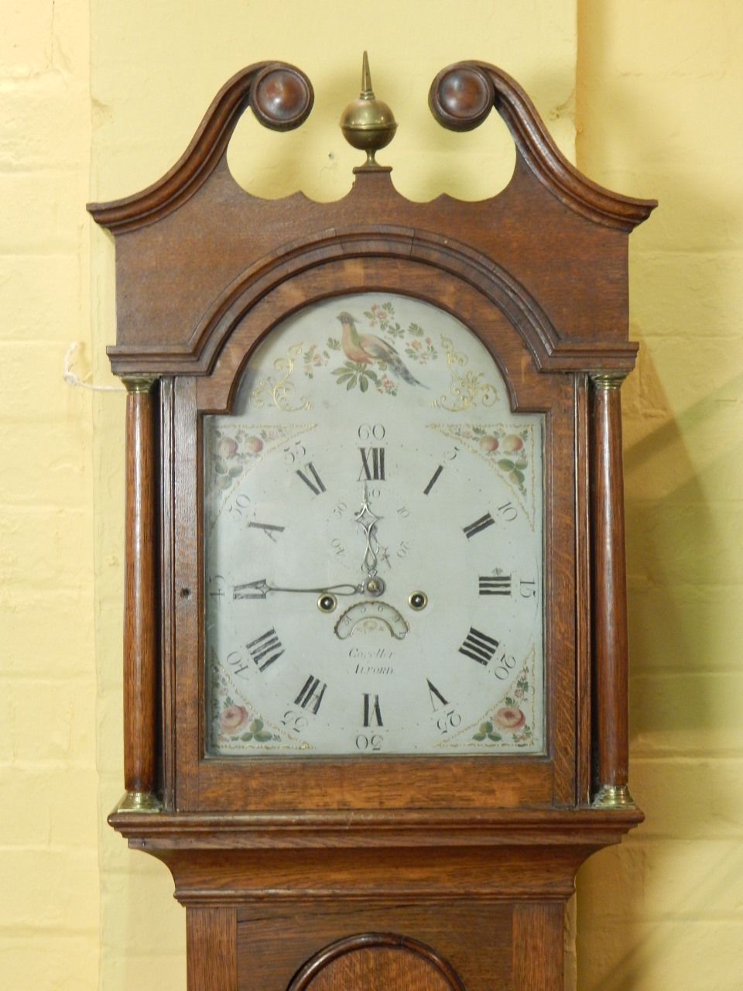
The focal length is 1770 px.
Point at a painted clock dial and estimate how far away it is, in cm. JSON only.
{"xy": [374, 543], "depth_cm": 164.5}
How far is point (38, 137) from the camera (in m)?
1.876
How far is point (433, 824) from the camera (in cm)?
161.8
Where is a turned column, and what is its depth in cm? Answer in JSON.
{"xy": [608, 588], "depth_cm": 163.5}
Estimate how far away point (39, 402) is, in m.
1.878
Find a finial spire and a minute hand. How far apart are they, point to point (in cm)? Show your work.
Finial spire: at (368, 120), depth ~ 163.7 cm
Minute hand: at (266, 588), depth ~ 164.4 cm
Difference in the image plane ~ 44.2 cm
Depth difference = 164.4 - 163.7 = 0.7 cm
Straight-line distance = sqrt(difference in the image plane**2 + depth difference**2) = sqrt(44.2**2 + 0.7**2) = 44.2 cm
